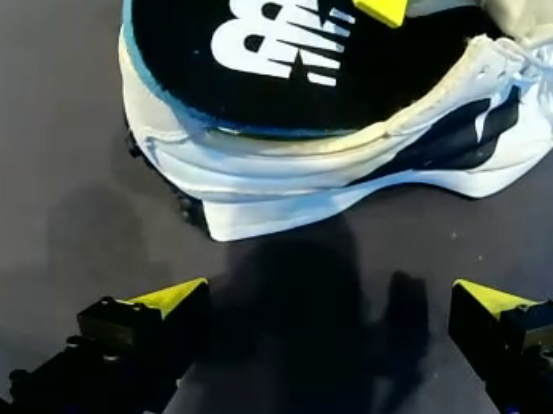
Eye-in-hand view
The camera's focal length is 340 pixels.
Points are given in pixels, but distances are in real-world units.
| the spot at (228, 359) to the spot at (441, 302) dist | 12.1 cm |
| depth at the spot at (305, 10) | 7.7 cm |
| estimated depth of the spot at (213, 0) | 6.6 cm |
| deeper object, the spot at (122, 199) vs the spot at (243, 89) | the spot at (122, 199) |
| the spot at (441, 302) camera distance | 16.9 cm |
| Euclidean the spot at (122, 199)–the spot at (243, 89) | 14.9 cm |
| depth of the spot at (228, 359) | 16.9 cm |
